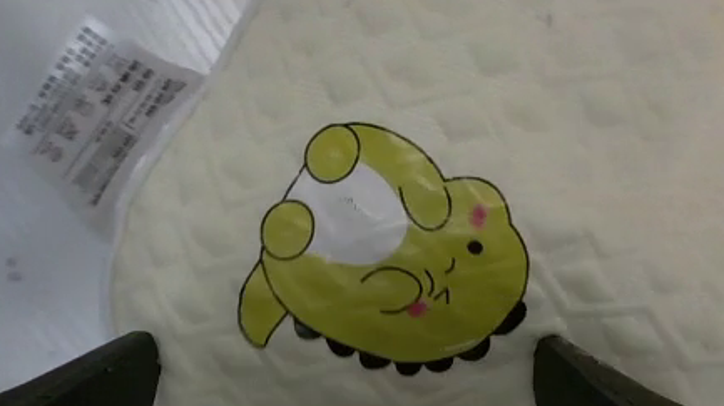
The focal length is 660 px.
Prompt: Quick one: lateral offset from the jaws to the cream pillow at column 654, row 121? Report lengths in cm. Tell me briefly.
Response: Just about 7.0 cm to the right.

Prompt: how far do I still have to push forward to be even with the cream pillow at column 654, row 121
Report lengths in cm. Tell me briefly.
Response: Approx. 3.8 cm.

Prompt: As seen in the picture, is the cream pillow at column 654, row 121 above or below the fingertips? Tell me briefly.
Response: The cream pillow at column 654, row 121 appears above the fingertips in the picture.

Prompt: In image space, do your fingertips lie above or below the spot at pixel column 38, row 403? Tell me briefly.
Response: In the camera image, the fingertips are above the spot at pixel column 38, row 403.

